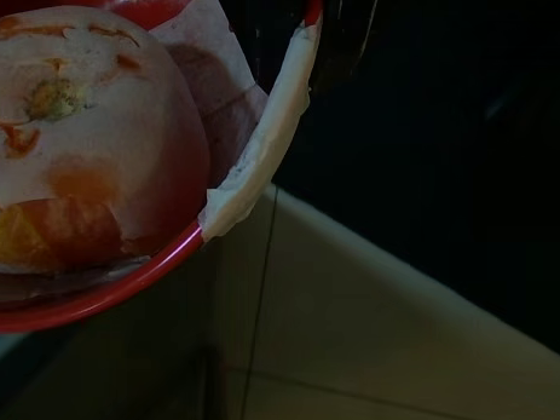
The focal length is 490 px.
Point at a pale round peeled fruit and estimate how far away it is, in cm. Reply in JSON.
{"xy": [61, 138], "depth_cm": 9.2}
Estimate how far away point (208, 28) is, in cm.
13.5
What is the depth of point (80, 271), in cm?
10.4
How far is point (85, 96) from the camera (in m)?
0.098
